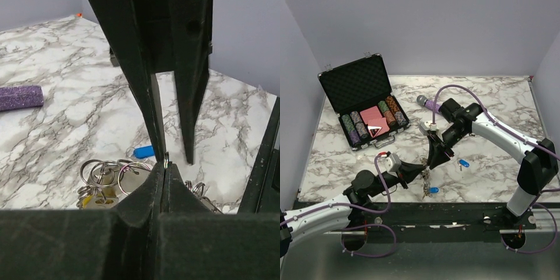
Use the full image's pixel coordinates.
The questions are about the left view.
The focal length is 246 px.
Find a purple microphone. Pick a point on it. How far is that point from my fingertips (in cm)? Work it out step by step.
Where the fingertips would meet: pixel (166, 169), depth ≈ 14.9 cm
Purple microphone: pixel (6, 98), depth ≈ 40.6 cm
Forward = object depth - fingertip depth = 40.6 - 14.9 = 25.7 cm
Right of the fingertips ≈ -27.9 cm
Down from the fingertips ≈ -8.6 cm
Total distance = √(forward² + right² + down²) = √(25.7² + (-27.9)² + (-8.6)²) = 38.9 cm
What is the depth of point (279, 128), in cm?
55.9
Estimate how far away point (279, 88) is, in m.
0.718
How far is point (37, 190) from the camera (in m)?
0.327
